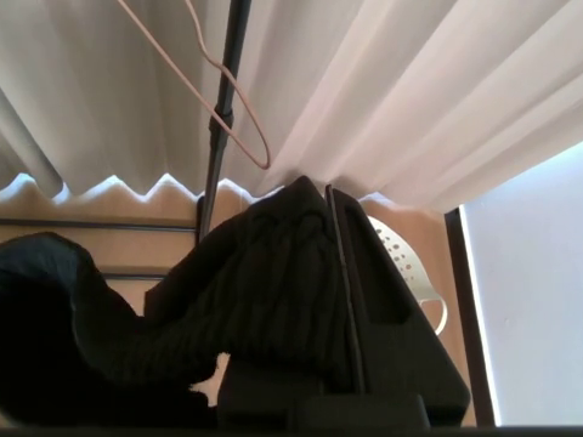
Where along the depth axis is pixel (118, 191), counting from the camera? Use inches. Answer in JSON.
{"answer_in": 49.9}
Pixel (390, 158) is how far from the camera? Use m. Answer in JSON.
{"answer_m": 1.128}
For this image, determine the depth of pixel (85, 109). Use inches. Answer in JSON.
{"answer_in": 35.7}
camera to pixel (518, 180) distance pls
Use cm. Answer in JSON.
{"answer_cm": 125.3}
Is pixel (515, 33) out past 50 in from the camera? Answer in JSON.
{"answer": false}
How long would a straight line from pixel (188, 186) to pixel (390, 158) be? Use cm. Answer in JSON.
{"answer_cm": 63.3}
